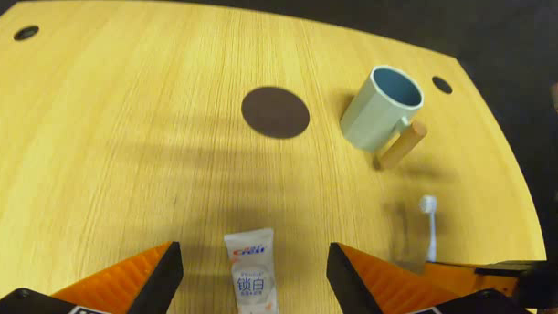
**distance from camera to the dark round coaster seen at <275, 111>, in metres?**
0.428

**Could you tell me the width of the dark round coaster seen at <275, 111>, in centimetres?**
10.5

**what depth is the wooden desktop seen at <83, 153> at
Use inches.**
12.7

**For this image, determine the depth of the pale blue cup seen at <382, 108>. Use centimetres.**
33.6

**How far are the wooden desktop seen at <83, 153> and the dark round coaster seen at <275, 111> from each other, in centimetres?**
27.6

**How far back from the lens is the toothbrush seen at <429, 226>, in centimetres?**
34.6

